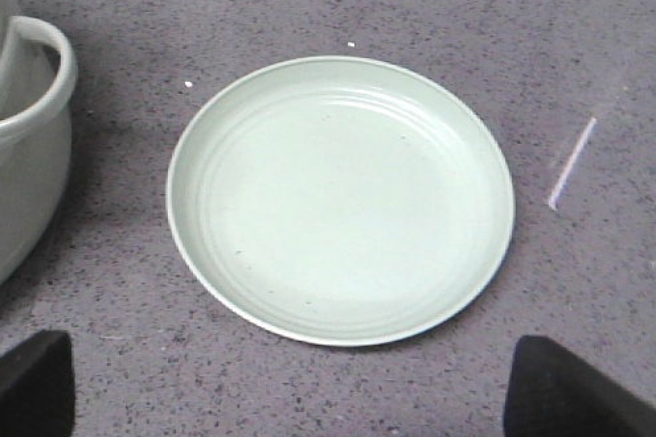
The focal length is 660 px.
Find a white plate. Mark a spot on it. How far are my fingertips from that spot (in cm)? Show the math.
Where the fingertips would meet: pixel (299, 383), depth ≈ 12.0 cm
White plate: pixel (340, 192), depth ≈ 39.6 cm
Forward = object depth − fingertip depth = 39.6 − 12.0 = 27.6 cm
Right of the fingertips ≈ 2.5 cm
Down from the fingertips ≈ -4.6 cm
Total distance = √(forward² + right² + down²) = √(27.6² + 2.5² + (-4.6)²) = 28.1 cm
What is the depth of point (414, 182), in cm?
39.8
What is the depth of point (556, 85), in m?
0.46
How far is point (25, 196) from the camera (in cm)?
33.5
